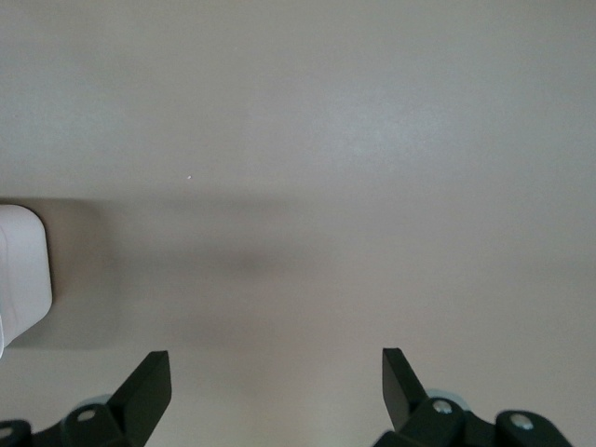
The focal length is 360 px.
pixel x=97, y=364 range from camera - 0.61 meters.
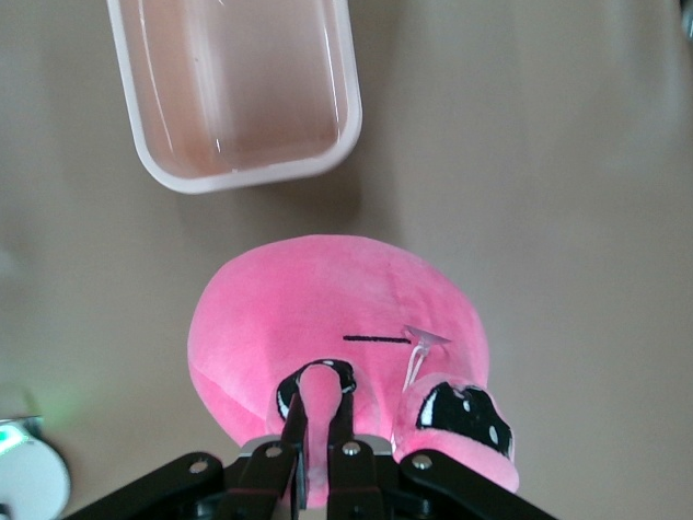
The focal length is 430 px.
pixel x=177, y=23 range from camera - 0.53 meters.
